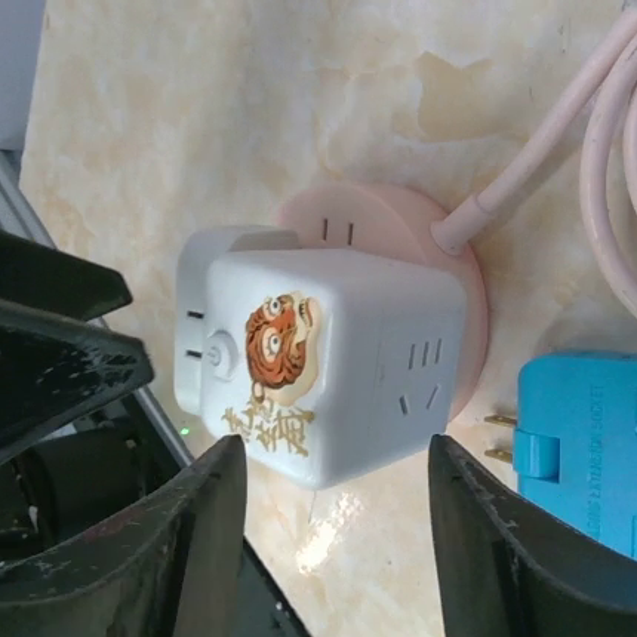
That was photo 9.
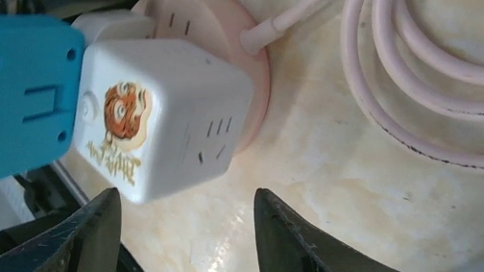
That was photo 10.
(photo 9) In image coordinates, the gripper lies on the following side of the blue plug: left.
